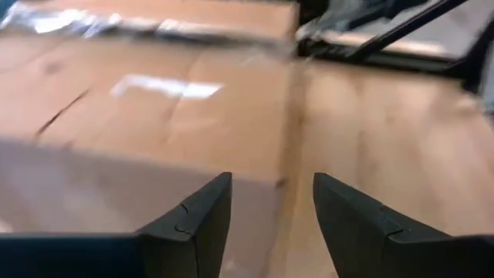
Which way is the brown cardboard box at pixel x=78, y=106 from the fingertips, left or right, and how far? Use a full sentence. To line the gripper up with the brown cardboard box at pixel x=78, y=106, it needs to move 5.5 inches left.
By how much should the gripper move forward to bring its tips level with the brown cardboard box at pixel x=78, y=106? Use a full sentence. Projected onto the approach axis, the distance from the fingertips to the brown cardboard box at pixel x=78, y=106 comes to 3.4 inches.
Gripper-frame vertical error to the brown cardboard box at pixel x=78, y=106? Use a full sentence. The up/down offset of the brown cardboard box at pixel x=78, y=106 from the tool axis, in the gripper's own frame, is 0.6 inches up.
